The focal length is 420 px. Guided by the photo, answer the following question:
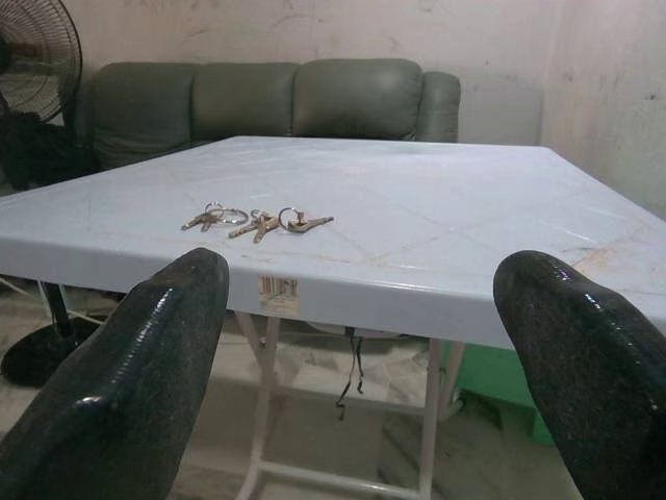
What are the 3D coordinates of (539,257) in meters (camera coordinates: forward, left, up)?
(0.091, -0.045, -0.003)

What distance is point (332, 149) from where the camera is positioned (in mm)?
853

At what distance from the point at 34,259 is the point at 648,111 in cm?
108.6

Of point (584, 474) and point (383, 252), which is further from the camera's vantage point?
point (383, 252)

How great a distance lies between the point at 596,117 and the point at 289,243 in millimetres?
1107

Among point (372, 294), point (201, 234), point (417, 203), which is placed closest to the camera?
point (372, 294)

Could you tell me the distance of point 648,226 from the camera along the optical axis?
1.451 ft

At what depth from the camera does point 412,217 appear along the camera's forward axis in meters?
0.456

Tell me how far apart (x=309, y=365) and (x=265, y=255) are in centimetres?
98.5

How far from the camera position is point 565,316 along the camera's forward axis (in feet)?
0.244

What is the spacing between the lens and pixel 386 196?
0.537m

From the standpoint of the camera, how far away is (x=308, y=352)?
52.68 inches

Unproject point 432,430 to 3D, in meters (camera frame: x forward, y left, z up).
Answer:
(0.771, -0.183, -0.342)

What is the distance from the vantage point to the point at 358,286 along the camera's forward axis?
1.040 ft

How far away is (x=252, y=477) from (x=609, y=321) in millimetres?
925

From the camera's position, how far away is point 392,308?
312mm

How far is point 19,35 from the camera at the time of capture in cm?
107.1

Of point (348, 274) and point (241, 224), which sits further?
point (241, 224)

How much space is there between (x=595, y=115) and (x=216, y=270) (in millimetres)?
1328

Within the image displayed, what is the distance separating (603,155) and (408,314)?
1.020m

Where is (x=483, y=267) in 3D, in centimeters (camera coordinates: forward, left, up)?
(34.1, -12.2, -1.8)

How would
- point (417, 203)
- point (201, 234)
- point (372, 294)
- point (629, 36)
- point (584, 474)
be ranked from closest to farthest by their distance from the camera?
point (584, 474)
point (372, 294)
point (201, 234)
point (417, 203)
point (629, 36)

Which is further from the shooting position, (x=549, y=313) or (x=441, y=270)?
(x=441, y=270)
